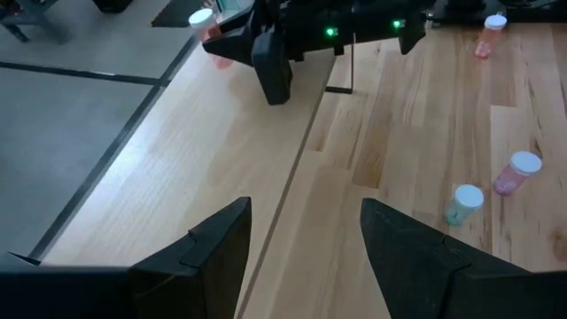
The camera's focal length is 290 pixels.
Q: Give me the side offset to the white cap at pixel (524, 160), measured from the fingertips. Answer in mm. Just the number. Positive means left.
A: -242
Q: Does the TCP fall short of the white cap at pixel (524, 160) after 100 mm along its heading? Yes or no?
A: yes
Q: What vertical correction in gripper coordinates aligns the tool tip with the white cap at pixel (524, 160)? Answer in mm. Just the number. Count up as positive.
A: -46
